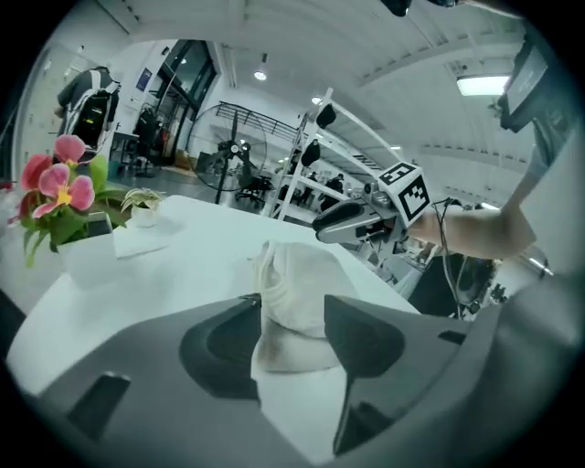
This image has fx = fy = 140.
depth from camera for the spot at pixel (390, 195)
Looks like 169 mm.

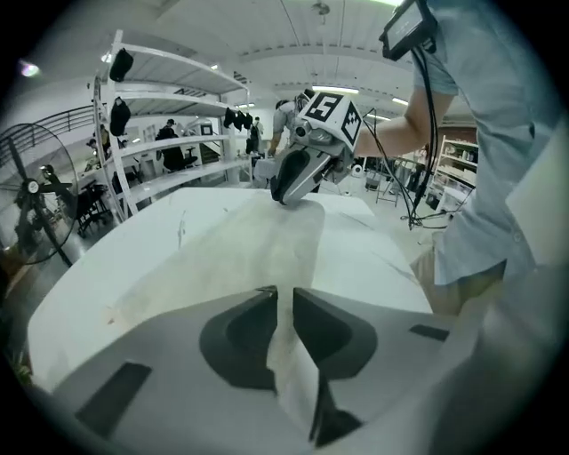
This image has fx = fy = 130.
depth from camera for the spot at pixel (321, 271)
Looks like 169 mm.

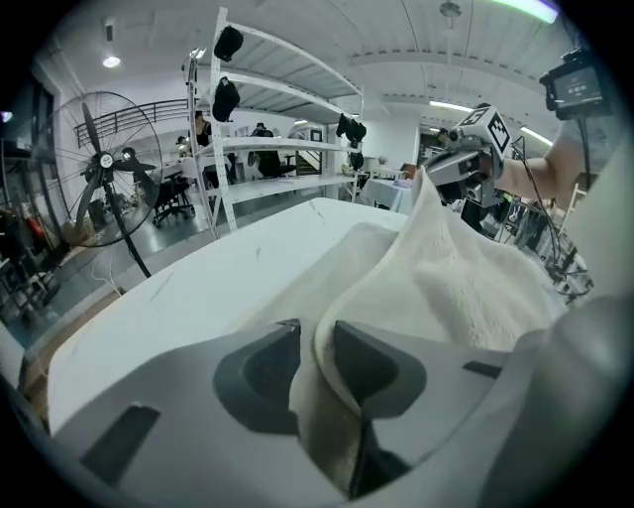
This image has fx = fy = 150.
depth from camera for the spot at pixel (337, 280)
Looks like 167 mm.

